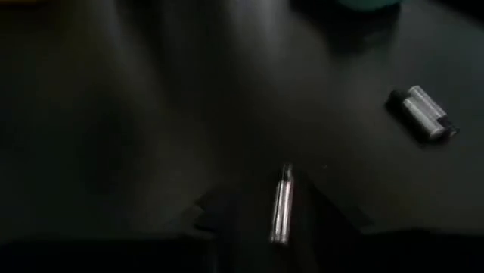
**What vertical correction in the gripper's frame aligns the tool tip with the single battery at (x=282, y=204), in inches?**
down by 1.0

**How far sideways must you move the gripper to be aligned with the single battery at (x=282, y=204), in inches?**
right by 0.4

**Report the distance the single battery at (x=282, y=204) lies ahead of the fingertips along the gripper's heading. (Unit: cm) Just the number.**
1.8

